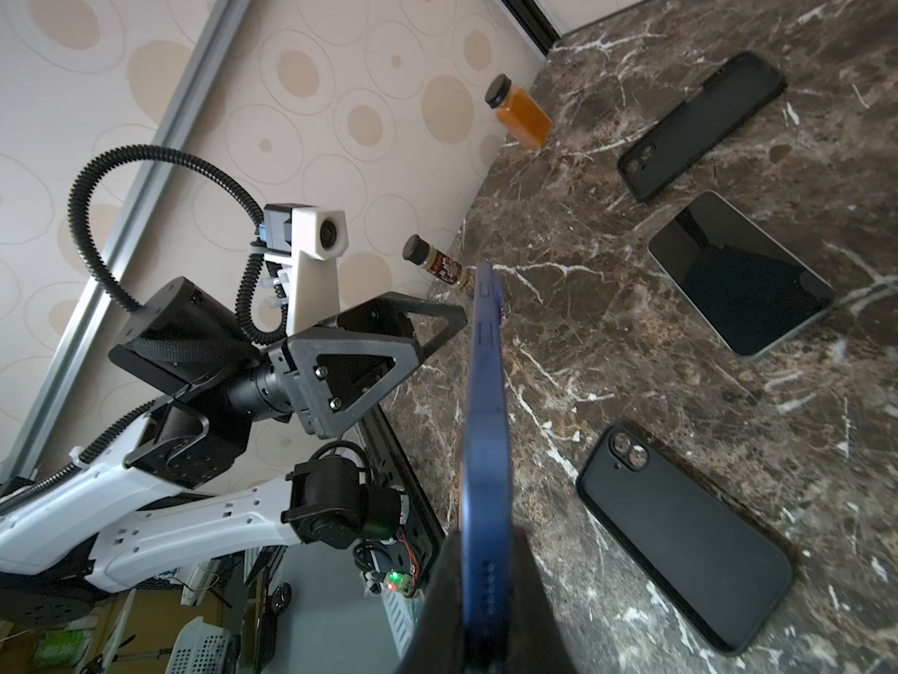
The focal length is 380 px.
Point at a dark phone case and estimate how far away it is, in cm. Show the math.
Pixel: (721, 572)
Edge pixels: (645, 572), (713, 495)
Size in pixels = sqrt((713 - 645)^2 + (572 - 495)^2) = 103 px
Real size ≈ 7.3 cm
Depth = focal length * real size / size in pixels = 380 * 7.3 / 103 = 26.9 cm
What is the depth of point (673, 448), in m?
0.298
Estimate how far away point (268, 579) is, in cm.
75.2
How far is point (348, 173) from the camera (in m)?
0.648
